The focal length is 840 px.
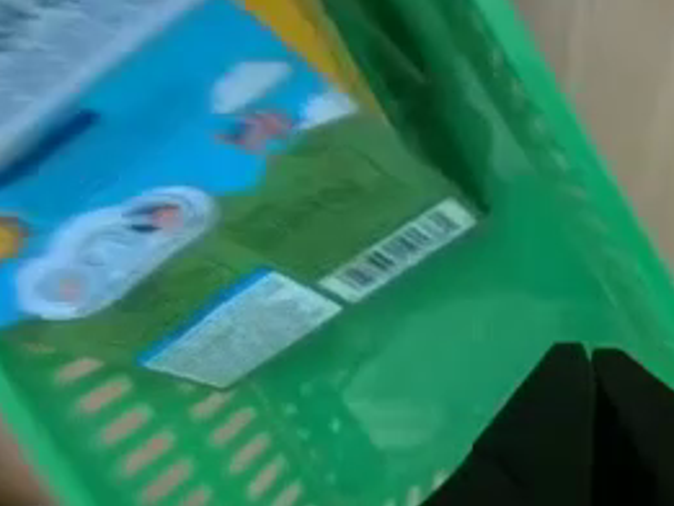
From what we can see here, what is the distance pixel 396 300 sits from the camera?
0.673ft

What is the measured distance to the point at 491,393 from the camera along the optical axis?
20.3 centimetres

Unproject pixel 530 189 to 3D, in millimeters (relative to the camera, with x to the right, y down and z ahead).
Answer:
(45, -15, 191)

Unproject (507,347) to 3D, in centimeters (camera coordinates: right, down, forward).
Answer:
(4.2, 2.3, 20.0)

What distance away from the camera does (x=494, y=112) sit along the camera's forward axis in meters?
0.187

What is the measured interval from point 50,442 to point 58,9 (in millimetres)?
81

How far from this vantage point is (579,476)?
68 mm

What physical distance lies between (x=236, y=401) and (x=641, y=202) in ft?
0.346

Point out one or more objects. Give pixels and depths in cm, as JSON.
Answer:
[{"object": "blue picture box", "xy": [3, 47], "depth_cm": 11.2}]

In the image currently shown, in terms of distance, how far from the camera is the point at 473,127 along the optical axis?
191mm

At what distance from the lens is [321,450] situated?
21.6cm

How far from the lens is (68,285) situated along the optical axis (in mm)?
149

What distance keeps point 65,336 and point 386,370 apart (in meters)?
0.078

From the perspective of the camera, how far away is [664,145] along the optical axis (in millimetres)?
183

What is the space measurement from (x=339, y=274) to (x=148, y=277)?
0.123 ft
